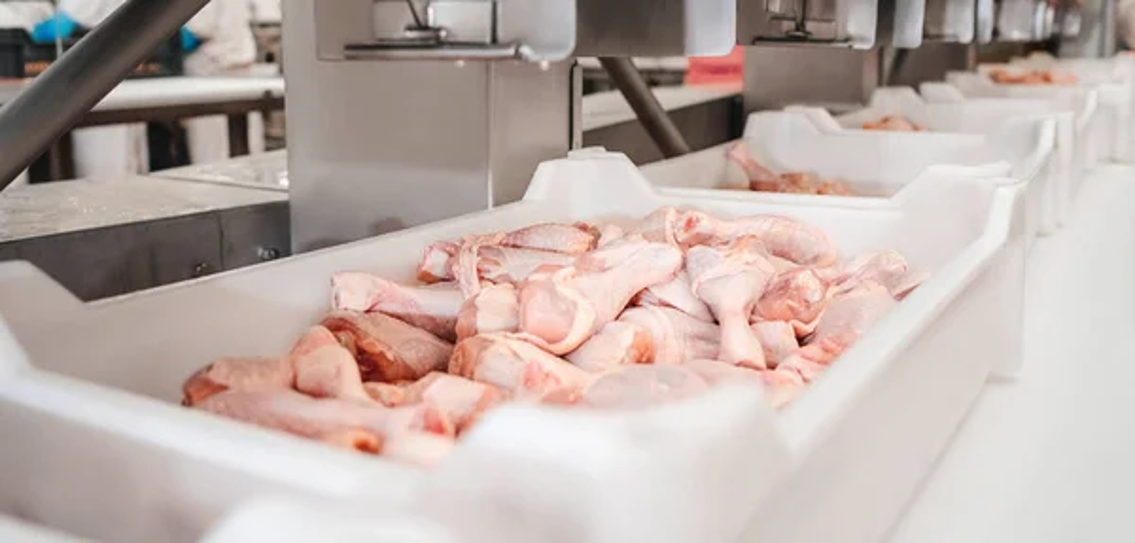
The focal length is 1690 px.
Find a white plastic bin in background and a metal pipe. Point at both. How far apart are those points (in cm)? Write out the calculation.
White plastic bin in background: pixel (871, 161), depth ≈ 206.0 cm
Metal pipe: pixel (646, 106), depth ≈ 206.3 cm
Offset across the image ≈ 28.2 cm
Depth offset = 206.3 − 206.0 = 0.3 cm
Straight-line distance = √(offset across the image² + depth offset²) = √(28.2² + 0.3²) = 28.2 cm
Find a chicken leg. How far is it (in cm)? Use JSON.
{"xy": [733, 294], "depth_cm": 134.2}
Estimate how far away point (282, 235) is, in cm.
173.8
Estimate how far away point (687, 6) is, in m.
1.518
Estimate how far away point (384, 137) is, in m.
1.670
